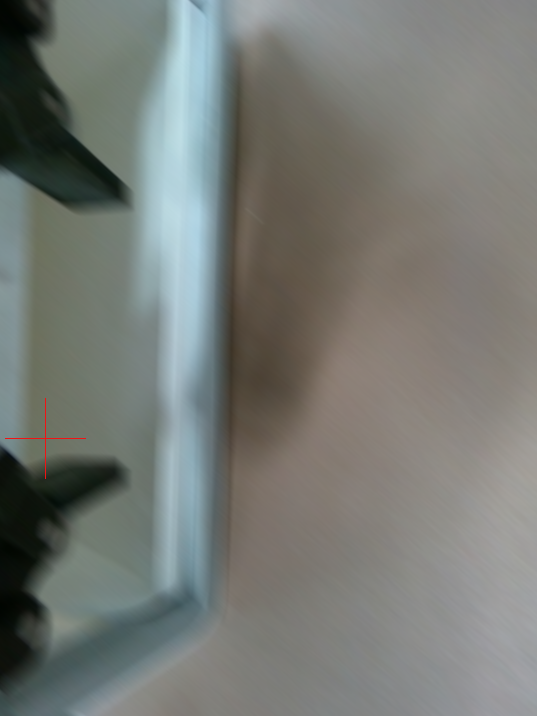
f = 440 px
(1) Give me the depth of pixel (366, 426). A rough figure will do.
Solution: Maybe 15 cm.
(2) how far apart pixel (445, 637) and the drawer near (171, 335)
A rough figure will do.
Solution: 14 cm or so.
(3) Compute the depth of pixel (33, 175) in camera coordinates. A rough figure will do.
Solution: Close to 13 cm.
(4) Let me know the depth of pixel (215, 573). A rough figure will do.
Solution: 18 cm from the camera.
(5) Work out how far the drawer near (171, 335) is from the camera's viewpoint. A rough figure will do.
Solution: 17 cm, roughly.
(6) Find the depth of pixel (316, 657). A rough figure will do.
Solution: Roughly 15 cm.
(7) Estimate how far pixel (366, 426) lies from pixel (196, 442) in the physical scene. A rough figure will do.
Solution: roughly 7 cm
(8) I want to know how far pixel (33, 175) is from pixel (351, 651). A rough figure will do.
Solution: 18 cm or so.
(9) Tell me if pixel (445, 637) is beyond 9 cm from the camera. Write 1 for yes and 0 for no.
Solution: 1
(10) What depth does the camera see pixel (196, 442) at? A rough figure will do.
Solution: Maybe 17 cm.
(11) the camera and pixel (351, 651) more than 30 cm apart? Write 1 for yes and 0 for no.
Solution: 0
